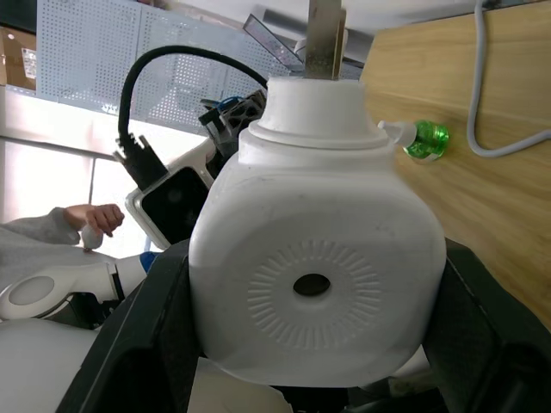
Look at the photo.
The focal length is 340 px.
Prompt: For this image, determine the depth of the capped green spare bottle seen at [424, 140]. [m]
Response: Looks like 0.371 m.

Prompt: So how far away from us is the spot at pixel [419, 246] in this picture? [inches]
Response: 2.7 in, roughly.

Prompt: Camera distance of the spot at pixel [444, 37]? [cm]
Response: Around 40.4 cm.

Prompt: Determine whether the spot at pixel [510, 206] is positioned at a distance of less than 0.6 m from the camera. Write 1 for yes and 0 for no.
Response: 1

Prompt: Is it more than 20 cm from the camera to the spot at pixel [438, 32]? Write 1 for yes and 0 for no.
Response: 1

